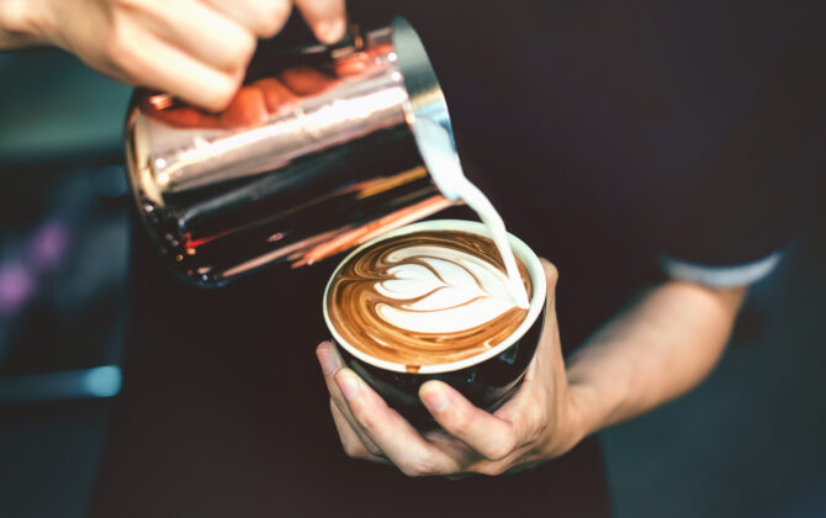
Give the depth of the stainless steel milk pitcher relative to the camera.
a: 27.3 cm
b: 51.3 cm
a
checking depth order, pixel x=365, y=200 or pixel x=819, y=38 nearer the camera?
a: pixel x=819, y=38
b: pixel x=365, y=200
b
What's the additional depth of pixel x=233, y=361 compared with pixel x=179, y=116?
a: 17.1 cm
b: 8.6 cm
a
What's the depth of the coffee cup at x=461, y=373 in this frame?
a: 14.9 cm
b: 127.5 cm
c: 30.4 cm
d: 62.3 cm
c
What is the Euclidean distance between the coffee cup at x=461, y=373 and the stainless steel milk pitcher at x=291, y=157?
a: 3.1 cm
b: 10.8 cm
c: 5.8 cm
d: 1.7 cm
b
